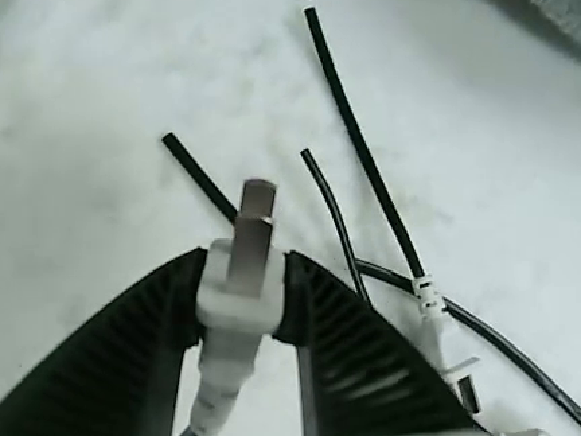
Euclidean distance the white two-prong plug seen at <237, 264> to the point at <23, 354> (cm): 11.3
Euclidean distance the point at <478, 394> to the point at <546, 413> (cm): 3.1
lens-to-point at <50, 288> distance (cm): 20.4
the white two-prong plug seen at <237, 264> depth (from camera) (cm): 11.7
